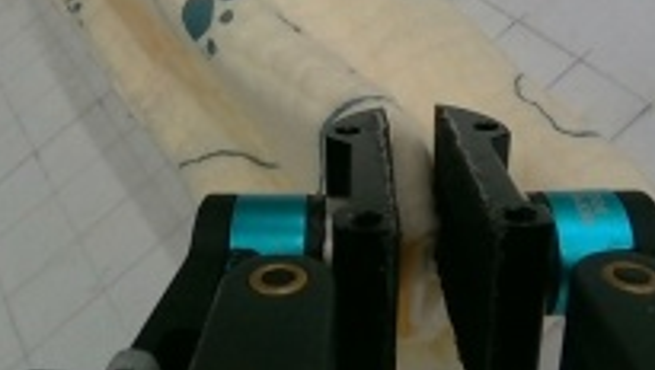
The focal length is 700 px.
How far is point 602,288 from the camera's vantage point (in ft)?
0.21

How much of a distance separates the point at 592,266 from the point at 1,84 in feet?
0.70

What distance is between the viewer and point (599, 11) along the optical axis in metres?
0.16

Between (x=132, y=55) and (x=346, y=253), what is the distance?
14.5 centimetres

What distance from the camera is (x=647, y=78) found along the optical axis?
0.15 m

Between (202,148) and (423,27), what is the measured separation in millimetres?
64

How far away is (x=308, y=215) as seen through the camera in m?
0.08

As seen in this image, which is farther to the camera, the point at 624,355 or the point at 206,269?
the point at 206,269

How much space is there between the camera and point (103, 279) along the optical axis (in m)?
0.17

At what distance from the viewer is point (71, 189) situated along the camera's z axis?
19.2cm

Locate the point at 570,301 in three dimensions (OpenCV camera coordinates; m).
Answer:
(0.024, 0.011, 0.069)

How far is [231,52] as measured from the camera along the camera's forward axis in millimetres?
133

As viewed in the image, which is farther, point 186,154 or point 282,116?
point 186,154

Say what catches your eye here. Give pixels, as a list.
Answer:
- cloth (254, 1)

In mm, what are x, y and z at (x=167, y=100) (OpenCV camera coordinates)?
(-43, -23, 188)

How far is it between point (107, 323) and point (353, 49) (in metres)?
0.09

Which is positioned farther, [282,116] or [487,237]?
[282,116]

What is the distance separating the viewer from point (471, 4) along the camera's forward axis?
0.17 meters
